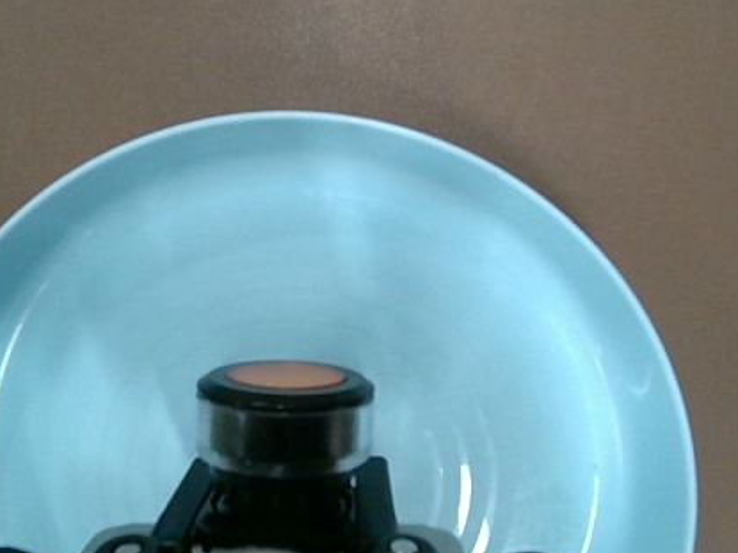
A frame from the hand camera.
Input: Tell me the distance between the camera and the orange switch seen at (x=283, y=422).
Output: 12.3 centimeters
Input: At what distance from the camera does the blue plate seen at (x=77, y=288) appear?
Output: 16.2 centimeters
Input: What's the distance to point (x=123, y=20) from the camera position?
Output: 15.9 centimeters
